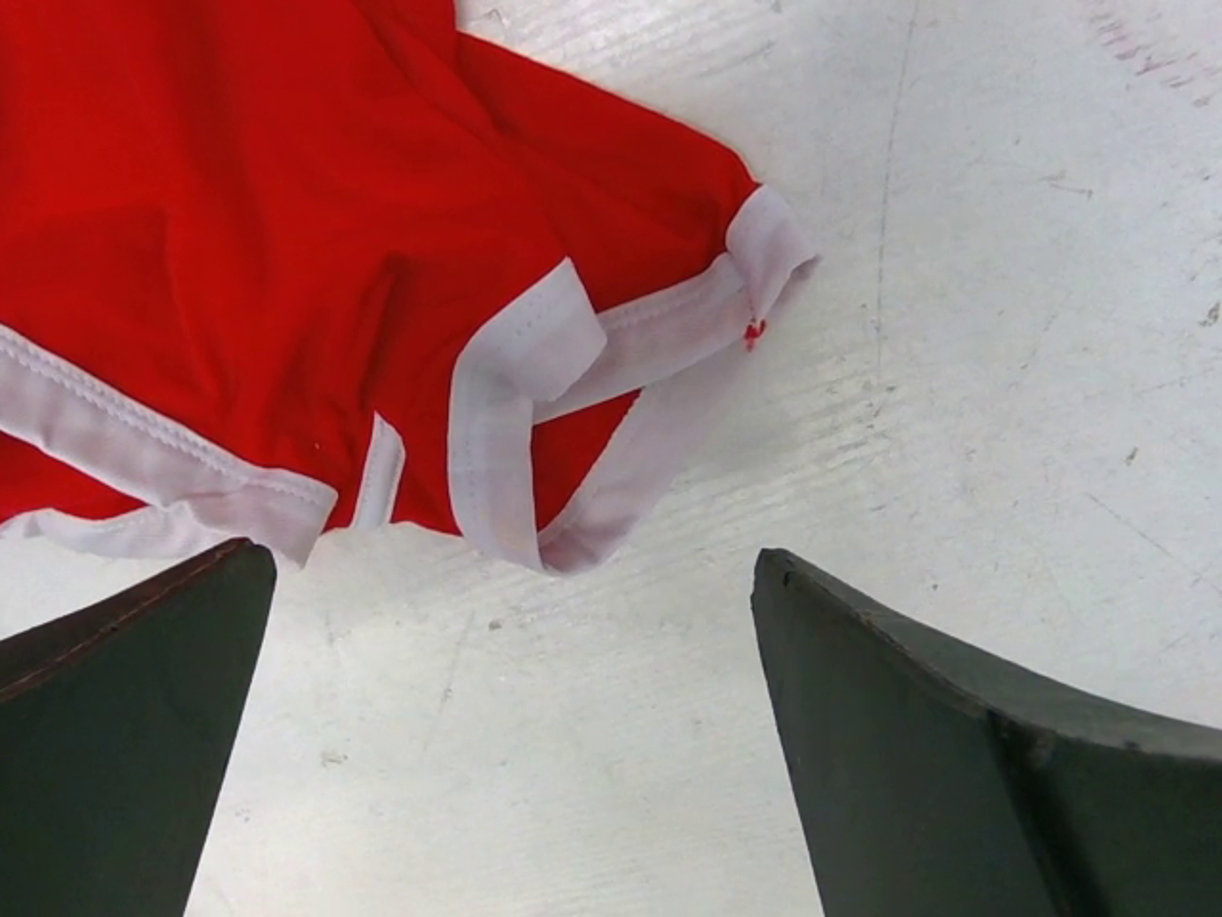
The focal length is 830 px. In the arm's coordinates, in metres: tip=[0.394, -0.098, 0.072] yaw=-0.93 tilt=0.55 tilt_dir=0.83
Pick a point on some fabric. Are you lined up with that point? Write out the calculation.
Fabric: at (172, 306)
Where the gripper would land: (538, 477)
Offset right in the image ≈ -0.080 m
Offset up in the image ≈ 0.038 m
Image right, in the arm's axes = (cos(yaw), sin(yaw)) = (cos(-0.93), sin(-0.93)) = (0.598, -0.802)
Image up, in the arm's axes = (-sin(yaw), cos(yaw)) = (0.802, 0.598)
Move = offset right × image right + offset up × image up = -0.080 × (0.598, -0.802) + 0.038 × (0.802, 0.598) = (-0.017, 0.087) m
Goal = tip + move = (0.394, -0.098) + (-0.017, 0.087) = (0.377, -0.011) m
Length of the move = √((-0.017)² + 0.087²) = 0.089 m
Lined up (within 0.02 m)? 0.089 ≥ 0.02, so no
